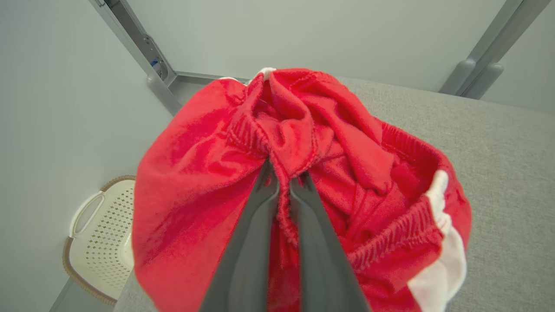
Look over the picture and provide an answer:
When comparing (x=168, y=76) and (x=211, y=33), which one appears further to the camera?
(x=168, y=76)

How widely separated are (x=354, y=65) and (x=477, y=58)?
27.7 cm

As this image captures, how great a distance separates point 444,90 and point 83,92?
89.3 cm

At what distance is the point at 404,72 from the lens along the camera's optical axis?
0.563 metres

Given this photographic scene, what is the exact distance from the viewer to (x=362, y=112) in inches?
5.67

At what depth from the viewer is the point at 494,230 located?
193mm

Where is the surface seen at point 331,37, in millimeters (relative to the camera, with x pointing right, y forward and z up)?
(140, 545, 296)

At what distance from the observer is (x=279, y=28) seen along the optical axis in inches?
22.41

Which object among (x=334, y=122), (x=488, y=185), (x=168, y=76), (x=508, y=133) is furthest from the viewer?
(x=168, y=76)

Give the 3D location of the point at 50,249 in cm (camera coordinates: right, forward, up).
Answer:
(-51.9, 45.2, -22.7)

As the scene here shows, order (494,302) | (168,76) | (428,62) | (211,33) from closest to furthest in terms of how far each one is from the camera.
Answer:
(494,302)
(428,62)
(211,33)
(168,76)

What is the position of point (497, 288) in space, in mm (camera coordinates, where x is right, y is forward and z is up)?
(191, 170, -120)

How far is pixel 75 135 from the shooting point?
455 millimetres

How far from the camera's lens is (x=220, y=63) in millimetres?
741

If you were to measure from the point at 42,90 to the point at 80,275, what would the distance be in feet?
1.369

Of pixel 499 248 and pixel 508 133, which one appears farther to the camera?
pixel 508 133

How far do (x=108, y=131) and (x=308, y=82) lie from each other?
1.907 feet

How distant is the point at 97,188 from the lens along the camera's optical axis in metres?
0.530

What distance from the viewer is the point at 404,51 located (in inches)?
20.42

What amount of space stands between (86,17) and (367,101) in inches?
22.80

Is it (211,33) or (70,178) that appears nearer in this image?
(70,178)

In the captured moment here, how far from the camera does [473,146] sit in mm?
243

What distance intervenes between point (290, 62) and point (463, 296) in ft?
2.066
